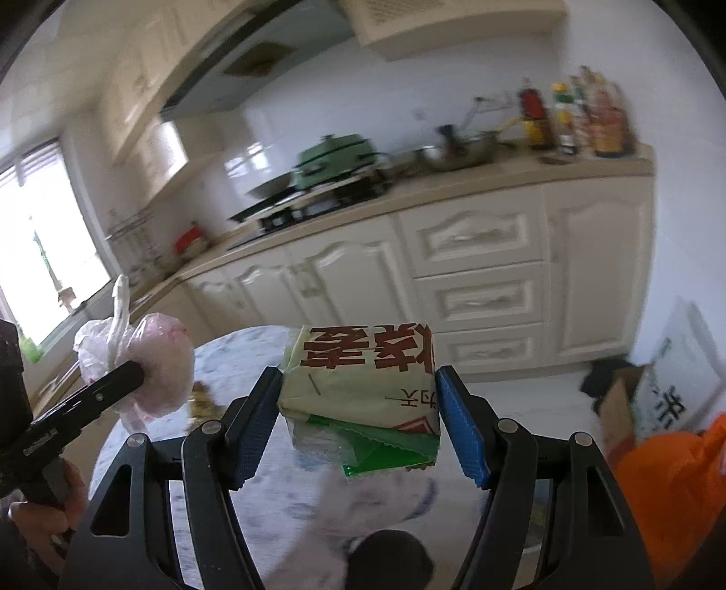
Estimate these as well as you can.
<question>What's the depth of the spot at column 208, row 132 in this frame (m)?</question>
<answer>~1.302 meters.</answer>
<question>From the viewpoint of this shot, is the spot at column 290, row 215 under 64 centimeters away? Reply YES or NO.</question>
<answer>NO.</answer>
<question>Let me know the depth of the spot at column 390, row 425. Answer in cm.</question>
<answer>~9.2 centimeters.</answer>
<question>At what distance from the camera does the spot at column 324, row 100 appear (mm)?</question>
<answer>~1098 millimeters.</answer>
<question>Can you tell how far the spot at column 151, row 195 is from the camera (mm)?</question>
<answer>~1454 millimeters.</answer>
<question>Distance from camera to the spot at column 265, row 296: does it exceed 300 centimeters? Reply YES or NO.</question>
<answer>NO.</answer>
